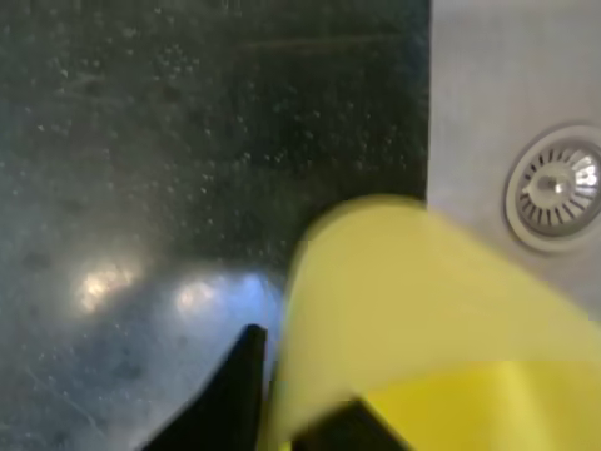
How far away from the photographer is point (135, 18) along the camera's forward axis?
11.9 centimetres

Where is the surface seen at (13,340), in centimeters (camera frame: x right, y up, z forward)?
(-10.2, -4.1, 13.3)

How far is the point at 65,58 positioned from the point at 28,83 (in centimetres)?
1.4

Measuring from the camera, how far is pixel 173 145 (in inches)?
5.09

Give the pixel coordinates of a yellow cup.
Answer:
(432, 312)

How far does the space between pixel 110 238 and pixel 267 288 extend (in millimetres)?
57

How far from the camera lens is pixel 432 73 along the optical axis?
0.141 metres

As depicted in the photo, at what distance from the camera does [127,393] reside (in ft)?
0.475

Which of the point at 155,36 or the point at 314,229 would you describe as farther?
the point at 314,229

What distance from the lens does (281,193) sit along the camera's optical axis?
139 millimetres

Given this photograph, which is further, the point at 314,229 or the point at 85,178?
the point at 314,229

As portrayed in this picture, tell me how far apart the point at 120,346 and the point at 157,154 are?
0.070m

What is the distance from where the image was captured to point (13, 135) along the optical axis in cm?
11.9

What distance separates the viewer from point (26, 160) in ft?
0.398

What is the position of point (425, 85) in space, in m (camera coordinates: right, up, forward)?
(0.041, 0.047, 0.141)

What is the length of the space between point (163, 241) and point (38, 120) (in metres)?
0.055

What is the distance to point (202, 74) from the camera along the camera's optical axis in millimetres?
126
